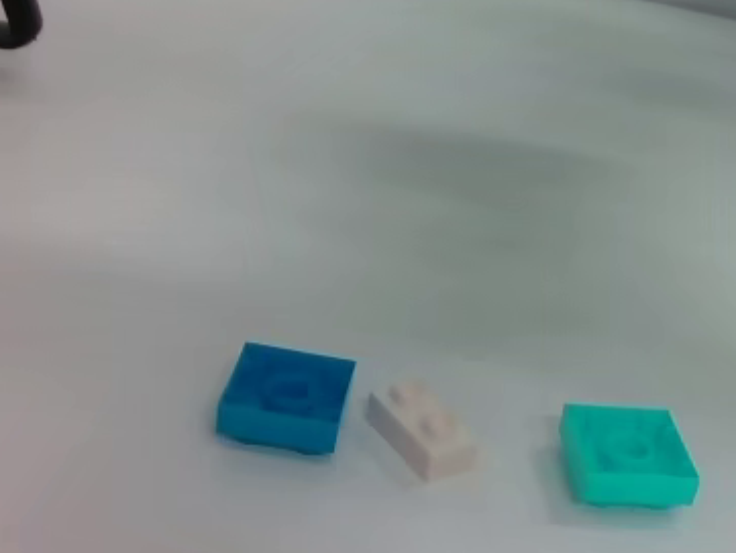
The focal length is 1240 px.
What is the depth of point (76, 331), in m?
0.36
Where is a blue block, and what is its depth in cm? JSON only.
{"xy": [284, 394], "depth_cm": 33.1}
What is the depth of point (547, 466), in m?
0.34
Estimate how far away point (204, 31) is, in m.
0.58
